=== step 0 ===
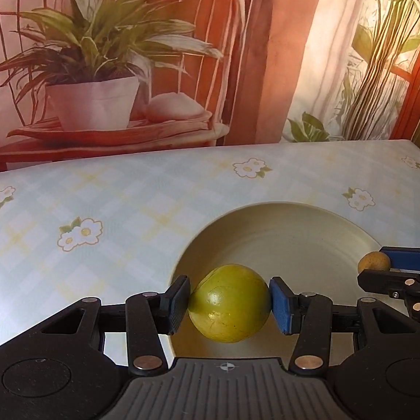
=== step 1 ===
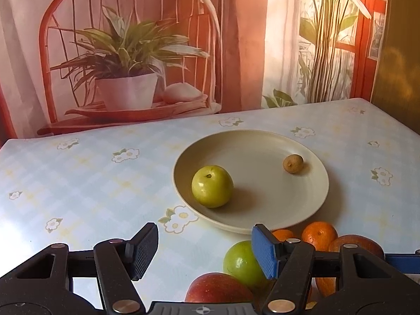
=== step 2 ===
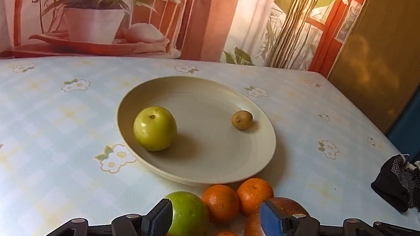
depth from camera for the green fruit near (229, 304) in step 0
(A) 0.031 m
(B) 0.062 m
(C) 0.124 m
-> (C) 0.124 m
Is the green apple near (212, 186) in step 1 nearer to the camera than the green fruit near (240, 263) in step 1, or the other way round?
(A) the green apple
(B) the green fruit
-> (B) the green fruit
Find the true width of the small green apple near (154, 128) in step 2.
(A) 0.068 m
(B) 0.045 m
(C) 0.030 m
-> (B) 0.045 m
